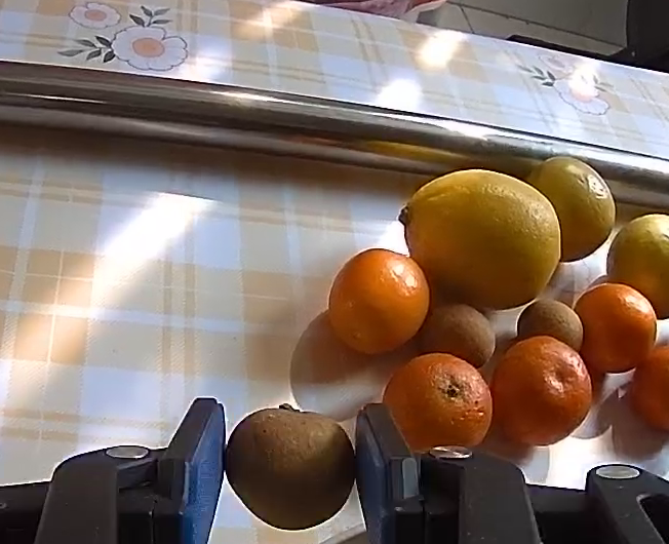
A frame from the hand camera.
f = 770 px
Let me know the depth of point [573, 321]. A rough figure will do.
298 mm

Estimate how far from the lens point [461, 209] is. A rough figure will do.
290 mm

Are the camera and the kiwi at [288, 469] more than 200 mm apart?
no

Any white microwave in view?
no

